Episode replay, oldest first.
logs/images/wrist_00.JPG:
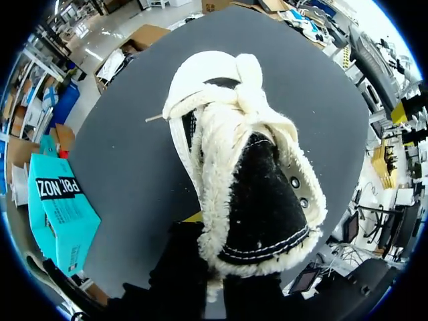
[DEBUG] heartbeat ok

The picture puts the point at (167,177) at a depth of 237mm.
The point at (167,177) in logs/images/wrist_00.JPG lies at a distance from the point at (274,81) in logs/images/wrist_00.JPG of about 295mm.
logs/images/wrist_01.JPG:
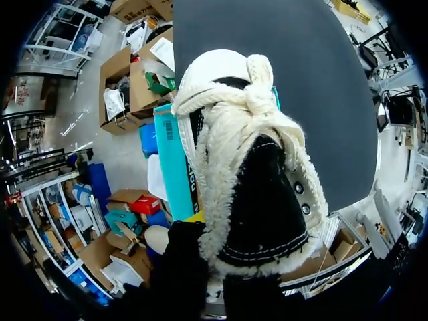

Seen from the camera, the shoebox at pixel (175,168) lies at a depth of 280mm.
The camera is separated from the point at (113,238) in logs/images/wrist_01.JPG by 1002mm.
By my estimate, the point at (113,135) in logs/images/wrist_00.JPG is 246mm from the camera.
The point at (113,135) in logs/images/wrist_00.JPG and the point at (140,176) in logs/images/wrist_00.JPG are 114mm apart.
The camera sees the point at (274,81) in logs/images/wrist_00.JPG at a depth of 259mm.
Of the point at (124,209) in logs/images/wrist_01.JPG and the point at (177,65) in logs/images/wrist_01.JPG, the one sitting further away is the point at (124,209) in logs/images/wrist_01.JPG.
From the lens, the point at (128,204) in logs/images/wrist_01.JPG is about 1158mm away.
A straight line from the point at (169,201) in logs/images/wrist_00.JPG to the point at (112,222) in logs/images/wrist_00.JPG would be 161mm long.
